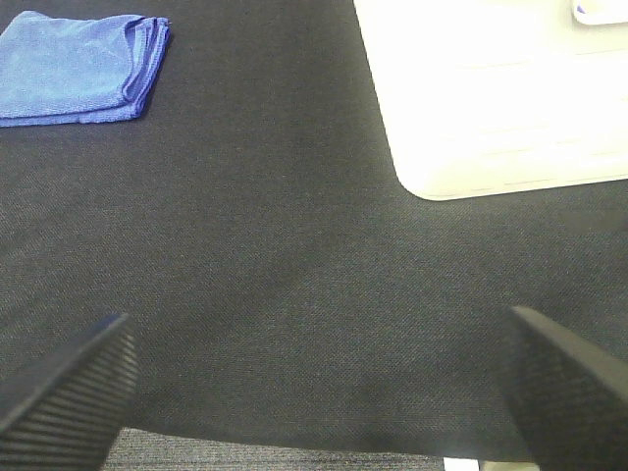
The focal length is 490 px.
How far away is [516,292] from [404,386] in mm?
109

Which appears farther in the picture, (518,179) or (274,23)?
(274,23)

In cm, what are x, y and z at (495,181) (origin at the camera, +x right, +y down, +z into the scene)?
(13.9, -2.9, 37.8)

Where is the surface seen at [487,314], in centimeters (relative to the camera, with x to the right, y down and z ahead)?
(12.2, 6.8, 35.0)

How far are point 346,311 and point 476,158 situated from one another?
0.143 metres

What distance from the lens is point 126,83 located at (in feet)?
1.568

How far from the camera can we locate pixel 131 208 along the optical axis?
1.363ft

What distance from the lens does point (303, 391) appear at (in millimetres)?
325

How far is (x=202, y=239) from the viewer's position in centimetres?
39.5

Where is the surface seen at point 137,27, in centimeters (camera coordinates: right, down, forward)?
(-18.9, -20.4, 53.1)

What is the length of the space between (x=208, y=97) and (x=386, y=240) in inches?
9.29

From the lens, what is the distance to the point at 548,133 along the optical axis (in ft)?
1.082

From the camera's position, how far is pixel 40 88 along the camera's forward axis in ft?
1.594

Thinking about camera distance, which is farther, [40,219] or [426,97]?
[40,219]

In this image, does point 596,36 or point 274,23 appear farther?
point 274,23

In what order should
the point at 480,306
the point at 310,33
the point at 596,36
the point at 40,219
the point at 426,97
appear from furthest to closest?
the point at 310,33
the point at 40,219
the point at 480,306
the point at 426,97
the point at 596,36

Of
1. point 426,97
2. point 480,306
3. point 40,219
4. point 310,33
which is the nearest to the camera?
point 426,97

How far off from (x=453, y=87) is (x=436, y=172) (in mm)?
85

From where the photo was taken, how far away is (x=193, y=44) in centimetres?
53.8

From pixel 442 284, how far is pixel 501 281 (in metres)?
0.043

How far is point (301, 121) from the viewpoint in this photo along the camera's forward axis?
467 millimetres

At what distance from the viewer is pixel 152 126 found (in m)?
0.470

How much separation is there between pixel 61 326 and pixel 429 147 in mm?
291
